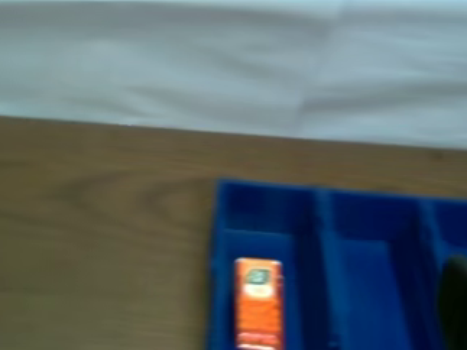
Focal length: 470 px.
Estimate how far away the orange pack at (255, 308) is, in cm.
39.0
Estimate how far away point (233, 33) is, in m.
0.464
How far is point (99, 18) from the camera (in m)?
0.455
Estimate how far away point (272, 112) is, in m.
0.552
